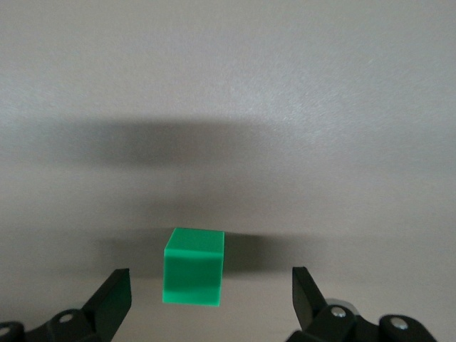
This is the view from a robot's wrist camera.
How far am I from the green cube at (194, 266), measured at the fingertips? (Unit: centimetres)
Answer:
1.2 centimetres.
